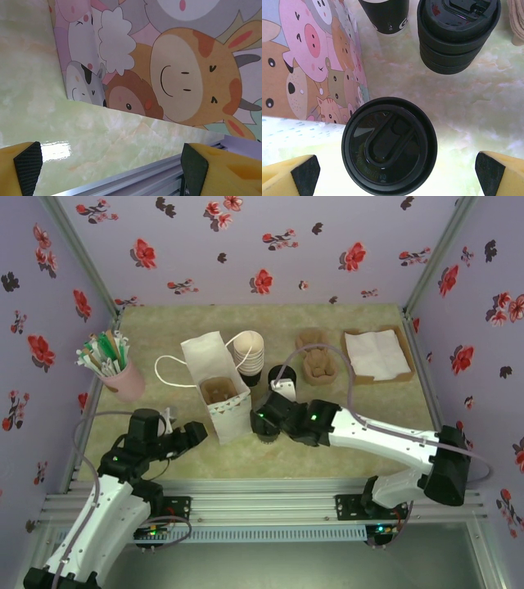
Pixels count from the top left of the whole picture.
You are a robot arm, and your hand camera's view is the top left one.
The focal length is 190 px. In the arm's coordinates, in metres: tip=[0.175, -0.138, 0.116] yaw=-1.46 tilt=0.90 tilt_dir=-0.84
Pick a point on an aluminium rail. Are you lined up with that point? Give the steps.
Aluminium rail: at (147, 177)
Spot straight below the gripper: (26, 109)
Offset right in the picture ≈ 0.214 m
Offset up in the picture ≈ -0.151 m
Picture right, in the arm's axes = (cos(yaw), sin(yaw)) = (cos(-1.46), sin(-1.46)) = (0.111, -0.994)
Picture up, in the arm's axes = (-sin(yaw), cos(yaw)) = (0.994, 0.111)
Move = offset right × picture right + offset up × picture up = 0.214 × (0.111, -0.994) + (-0.151) × (0.994, 0.111) = (-0.126, -0.229) m
Goal = tip + move = (0.175, -0.138) + (-0.126, -0.229) = (0.049, -0.367) m
Distance to move = √((-0.126)² + (-0.229)²) = 0.261 m
Lined up (within 0.02 m)? 0.261 ≥ 0.02, so no
